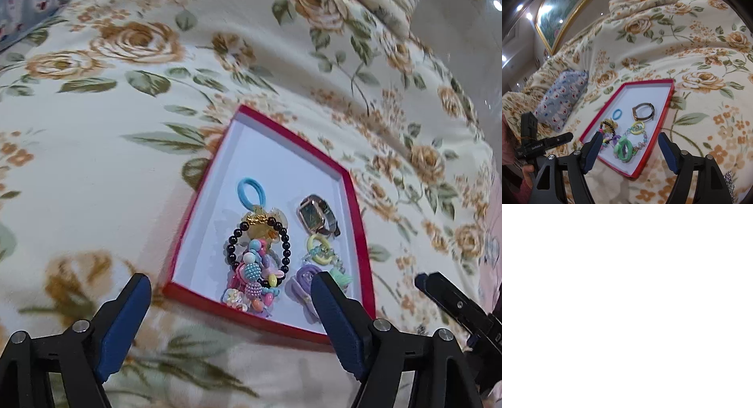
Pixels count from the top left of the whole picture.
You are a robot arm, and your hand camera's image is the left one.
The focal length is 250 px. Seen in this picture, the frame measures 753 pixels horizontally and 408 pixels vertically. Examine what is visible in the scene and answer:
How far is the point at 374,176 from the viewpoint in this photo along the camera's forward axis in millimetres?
490

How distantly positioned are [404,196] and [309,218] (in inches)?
15.79

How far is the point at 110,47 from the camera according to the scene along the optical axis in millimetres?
334

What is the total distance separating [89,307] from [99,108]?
0.245 metres

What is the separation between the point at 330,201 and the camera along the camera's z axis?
354 mm

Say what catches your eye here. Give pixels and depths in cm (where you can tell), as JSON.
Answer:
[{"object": "red box", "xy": [267, 125], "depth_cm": 36.1}, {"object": "black bead bracelet", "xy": [259, 245]}, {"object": "blue hair tie", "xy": [251, 191]}, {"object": "watch", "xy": [318, 213], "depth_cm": 27.7}]

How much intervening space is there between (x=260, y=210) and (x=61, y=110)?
27.3 centimetres

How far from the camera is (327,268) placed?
264 millimetres

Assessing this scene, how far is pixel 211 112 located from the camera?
36.1 cm

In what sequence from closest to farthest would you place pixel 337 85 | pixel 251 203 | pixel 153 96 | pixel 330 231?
pixel 251 203 < pixel 330 231 < pixel 153 96 < pixel 337 85

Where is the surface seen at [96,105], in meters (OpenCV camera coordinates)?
(-0.198, -0.132, 0.255)

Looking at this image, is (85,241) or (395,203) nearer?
(85,241)

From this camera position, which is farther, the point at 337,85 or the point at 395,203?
the point at 337,85

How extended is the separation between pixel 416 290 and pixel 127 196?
44.6cm

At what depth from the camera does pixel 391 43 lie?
0.480 m

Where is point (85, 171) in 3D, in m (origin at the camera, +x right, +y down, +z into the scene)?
(-0.155, -0.032, 0.193)

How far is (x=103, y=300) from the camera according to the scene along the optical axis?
13.7 cm

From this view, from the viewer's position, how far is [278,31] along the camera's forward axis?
1.410 feet
